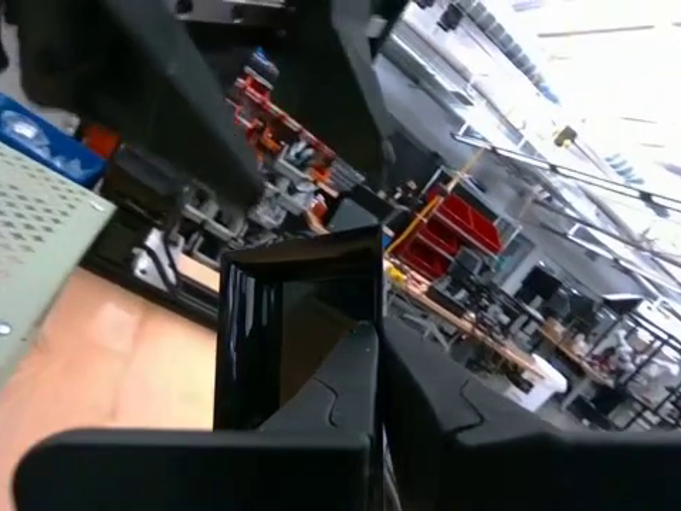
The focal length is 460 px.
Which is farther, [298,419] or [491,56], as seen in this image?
[491,56]

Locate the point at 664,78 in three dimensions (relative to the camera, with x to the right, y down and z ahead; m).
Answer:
(2.523, -1.377, 3.604)

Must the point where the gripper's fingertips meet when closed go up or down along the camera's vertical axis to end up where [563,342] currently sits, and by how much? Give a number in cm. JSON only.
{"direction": "down", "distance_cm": 91.9}

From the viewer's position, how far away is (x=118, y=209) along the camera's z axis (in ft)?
1.670

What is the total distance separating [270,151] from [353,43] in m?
1.911

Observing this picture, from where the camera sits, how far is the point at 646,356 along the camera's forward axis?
4.863 meters

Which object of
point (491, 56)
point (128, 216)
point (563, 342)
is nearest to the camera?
point (128, 216)

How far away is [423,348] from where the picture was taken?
8.6 cm

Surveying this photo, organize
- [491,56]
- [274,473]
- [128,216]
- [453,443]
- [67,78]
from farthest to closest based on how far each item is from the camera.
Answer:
[491,56] → [128,216] → [67,78] → [453,443] → [274,473]

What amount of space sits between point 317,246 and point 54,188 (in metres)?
0.277

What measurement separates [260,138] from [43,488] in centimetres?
205.2

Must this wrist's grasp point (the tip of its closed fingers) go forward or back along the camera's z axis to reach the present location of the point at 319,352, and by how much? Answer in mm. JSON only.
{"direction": "forward", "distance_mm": 23}

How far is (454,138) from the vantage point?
4768 mm

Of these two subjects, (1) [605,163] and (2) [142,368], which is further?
(1) [605,163]

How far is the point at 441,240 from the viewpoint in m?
3.963

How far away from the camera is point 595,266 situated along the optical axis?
5.071 m

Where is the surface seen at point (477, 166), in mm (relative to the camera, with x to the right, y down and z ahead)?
(1440, -936, 4865)

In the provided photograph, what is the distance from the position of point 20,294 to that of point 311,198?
198.2 cm

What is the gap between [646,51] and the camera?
3484 mm

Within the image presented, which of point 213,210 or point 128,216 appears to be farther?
point 213,210

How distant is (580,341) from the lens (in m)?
4.957

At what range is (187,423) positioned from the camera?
0.410 m

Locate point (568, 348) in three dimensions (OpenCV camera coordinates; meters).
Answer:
(2.446, 1.001, 4.958)

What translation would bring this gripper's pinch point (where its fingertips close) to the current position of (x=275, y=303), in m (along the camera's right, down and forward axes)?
(-0.027, -0.005, 0.031)

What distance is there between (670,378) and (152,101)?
6.024 meters

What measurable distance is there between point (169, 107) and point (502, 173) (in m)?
5.163

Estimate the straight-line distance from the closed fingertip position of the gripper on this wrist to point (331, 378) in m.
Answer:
0.037
